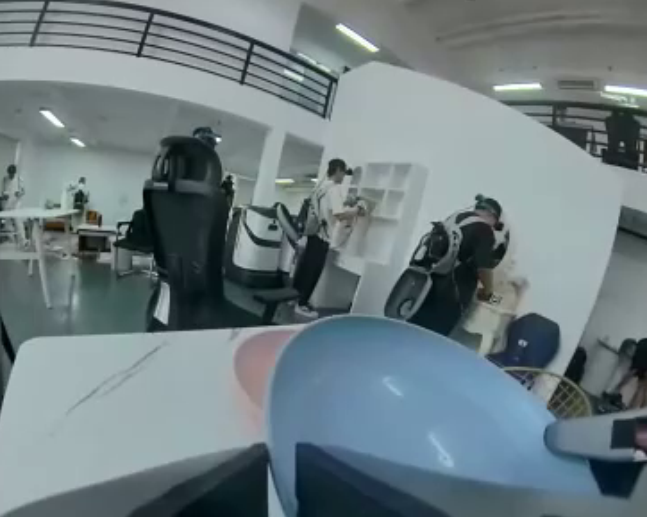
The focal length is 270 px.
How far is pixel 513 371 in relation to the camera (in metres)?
1.804

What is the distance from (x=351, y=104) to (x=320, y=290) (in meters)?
2.951

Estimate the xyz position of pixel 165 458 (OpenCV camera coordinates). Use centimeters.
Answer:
(-11.9, 15.2, 14.7)

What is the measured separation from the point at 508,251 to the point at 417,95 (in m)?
2.164

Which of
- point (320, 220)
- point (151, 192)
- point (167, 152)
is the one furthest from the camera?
point (320, 220)

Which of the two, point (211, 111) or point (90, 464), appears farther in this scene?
point (211, 111)

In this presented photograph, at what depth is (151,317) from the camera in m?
0.911

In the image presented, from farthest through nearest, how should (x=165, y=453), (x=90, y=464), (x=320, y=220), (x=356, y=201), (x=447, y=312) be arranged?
(x=356, y=201) → (x=320, y=220) → (x=447, y=312) → (x=165, y=453) → (x=90, y=464)

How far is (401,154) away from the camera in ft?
10.845

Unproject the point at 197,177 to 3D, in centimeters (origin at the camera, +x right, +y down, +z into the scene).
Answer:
(-39.4, -27.3, 81.3)

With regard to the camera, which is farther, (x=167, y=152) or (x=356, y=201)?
(x=356, y=201)

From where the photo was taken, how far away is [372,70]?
3817 mm

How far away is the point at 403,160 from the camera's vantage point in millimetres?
3280

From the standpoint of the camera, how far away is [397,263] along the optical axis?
9.952 ft

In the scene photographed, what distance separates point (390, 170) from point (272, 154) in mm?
1922

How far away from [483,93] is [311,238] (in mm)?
2372

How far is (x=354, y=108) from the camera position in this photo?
403.4 centimetres

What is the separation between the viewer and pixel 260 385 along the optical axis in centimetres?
29.3

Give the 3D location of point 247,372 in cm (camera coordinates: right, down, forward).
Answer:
(-9.0, 13.8, 29.6)

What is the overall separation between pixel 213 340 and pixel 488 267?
1.933 meters

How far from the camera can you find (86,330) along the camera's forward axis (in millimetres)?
1413

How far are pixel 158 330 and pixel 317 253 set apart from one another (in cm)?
213.5
